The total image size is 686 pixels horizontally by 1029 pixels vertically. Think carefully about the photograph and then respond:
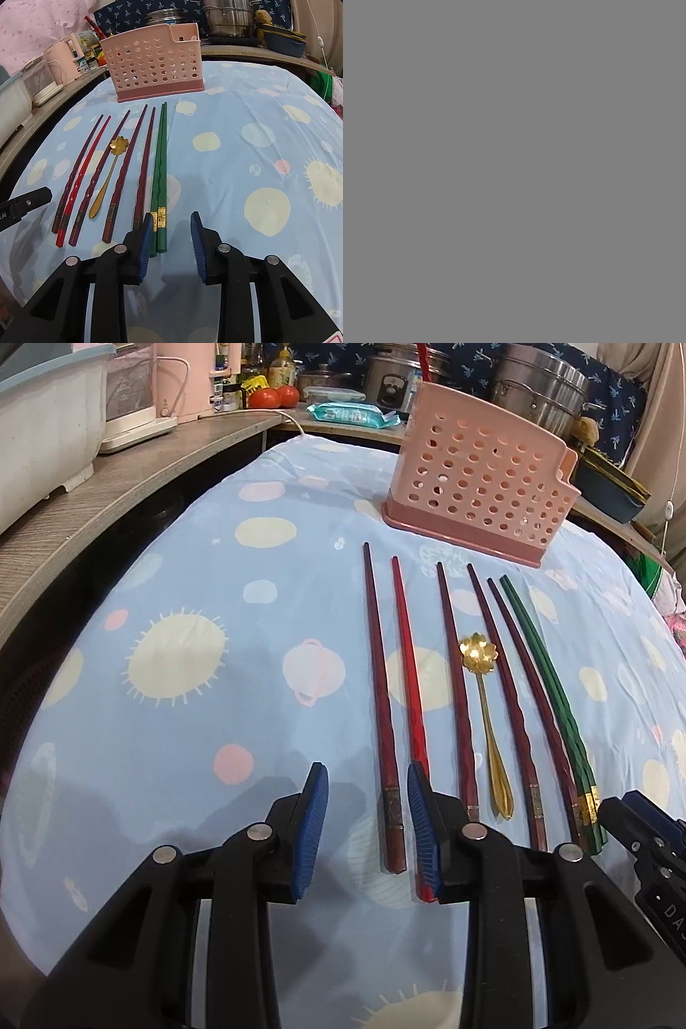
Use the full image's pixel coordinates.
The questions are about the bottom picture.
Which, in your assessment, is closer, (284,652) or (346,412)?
(284,652)

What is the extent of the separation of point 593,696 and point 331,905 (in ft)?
0.770

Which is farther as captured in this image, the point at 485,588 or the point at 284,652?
the point at 485,588

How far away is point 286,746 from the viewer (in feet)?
0.499

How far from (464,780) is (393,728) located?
4.6 cm

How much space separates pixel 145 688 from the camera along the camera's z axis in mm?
157

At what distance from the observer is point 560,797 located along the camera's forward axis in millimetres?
151

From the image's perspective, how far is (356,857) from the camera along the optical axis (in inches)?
5.00

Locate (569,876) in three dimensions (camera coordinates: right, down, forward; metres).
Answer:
(0.049, 0.042, 0.049)

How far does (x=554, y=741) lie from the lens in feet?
0.557

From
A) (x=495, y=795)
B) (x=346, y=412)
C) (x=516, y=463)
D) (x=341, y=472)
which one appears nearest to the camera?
(x=495, y=795)

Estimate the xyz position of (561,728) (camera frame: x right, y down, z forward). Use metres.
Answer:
(0.144, 0.028, 0.178)

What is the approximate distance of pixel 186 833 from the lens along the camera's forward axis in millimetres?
122

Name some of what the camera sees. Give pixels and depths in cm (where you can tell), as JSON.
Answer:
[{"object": "bright red chopstick", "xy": [410, 681], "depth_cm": 18.2}, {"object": "wooden counter", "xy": [118, 484]}, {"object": "blue spotted tablecloth", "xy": [180, 712], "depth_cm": 15.3}]

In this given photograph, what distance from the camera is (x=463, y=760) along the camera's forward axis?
15.8cm

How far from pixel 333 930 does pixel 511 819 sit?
104mm

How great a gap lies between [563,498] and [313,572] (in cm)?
26.0

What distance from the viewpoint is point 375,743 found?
159 mm
